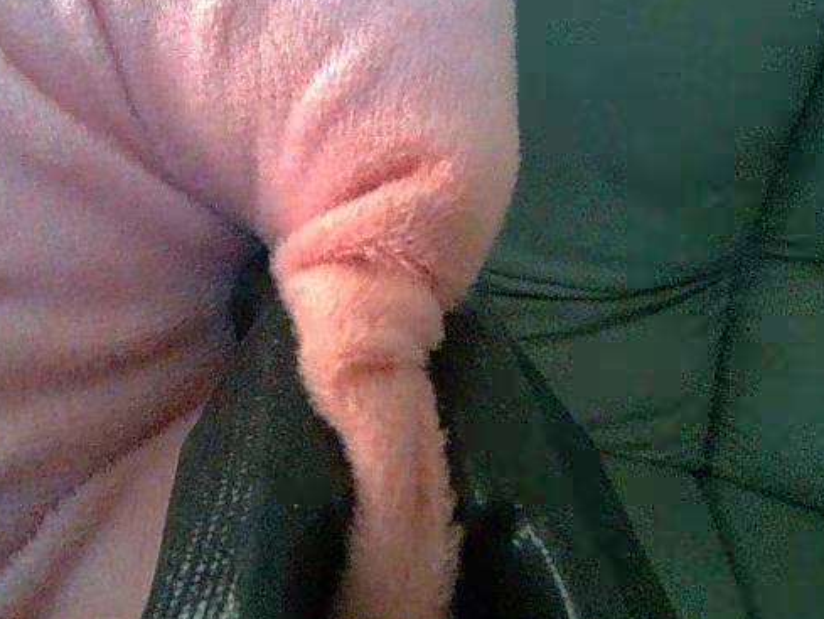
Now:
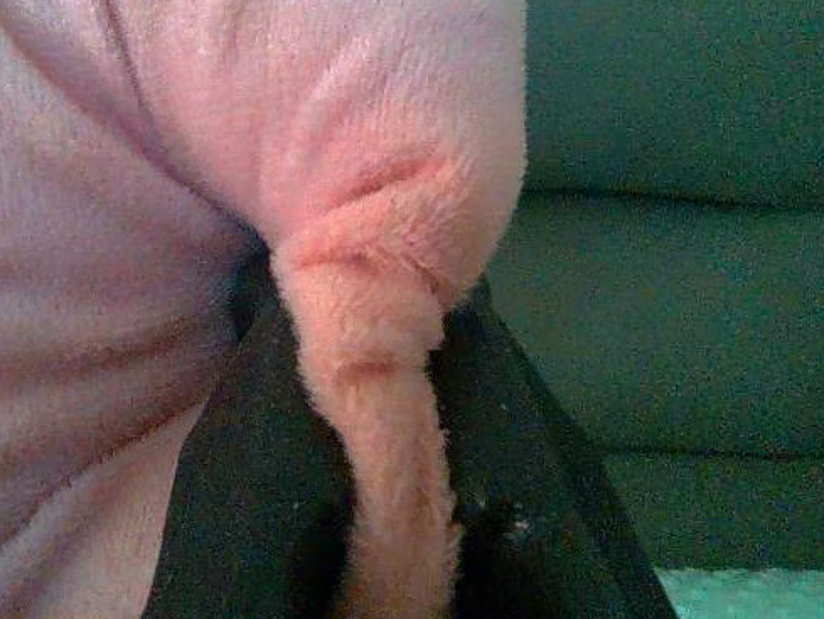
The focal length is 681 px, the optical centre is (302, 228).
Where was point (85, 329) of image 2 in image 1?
moved
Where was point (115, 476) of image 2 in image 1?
moved
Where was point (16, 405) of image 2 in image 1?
moved
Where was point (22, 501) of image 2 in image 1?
moved
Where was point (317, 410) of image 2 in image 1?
moved
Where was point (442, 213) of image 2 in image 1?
moved
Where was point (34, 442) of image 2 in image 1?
moved
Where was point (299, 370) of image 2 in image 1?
moved
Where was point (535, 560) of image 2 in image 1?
on the gripper
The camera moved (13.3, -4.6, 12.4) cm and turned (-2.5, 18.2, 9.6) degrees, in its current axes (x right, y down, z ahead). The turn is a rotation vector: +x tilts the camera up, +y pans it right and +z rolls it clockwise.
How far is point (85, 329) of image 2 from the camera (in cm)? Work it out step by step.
In image 1: it moved, so can't triangulate
Estimated depth ≈ 9.0 cm
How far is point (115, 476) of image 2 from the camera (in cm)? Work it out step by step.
In image 1: it moved, so can't triangulate
Estimated depth ≈ 9.1 cm
